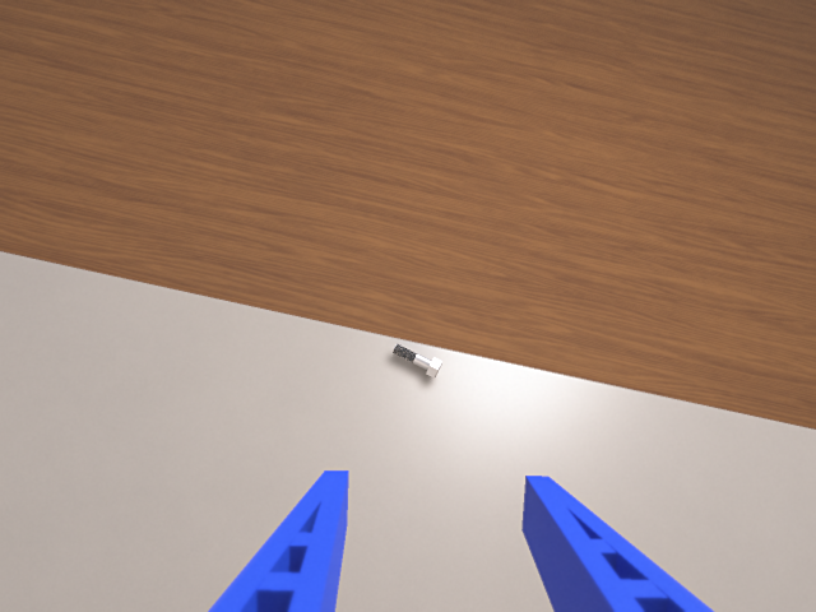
Input: For the tool to point directly at point (7, 519), does it move up or down in the camera picture?
Output: down
Input: need to line up on point (802, 510), how much each way
Output: 7.8 inches right and 3.5 inches down
Input: Is point (3, 451) to the gripper's left or to its right?
Output: left
Input: Measure the sideways offset of point (7, 519) from the jaws.
Output: 6.4 inches left
Input: How far must you still advance to be level with the bolt at pixel (420, 360)?
Output: roughly 7.1 inches
Input: Advance the TCP 3.6 inches along its approach direction: would it remain short of point (802, 510)?
Output: yes
